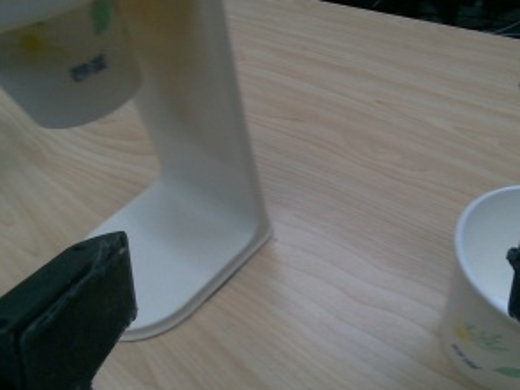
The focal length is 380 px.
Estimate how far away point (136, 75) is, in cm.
17.6
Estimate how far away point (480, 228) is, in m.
0.170
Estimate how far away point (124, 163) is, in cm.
33.7
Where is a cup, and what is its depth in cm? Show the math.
Location: (60, 62)
Edge pixels: (4, 88), (129, 49)
Size in pixels = √((129 − 4)² + (88 − 49)²) = 131 px
True size ≈ 5.1 cm
Distance from the camera = focal length × true size / size in pixels = 380 × 5.1 / 131 = 14.8 cm
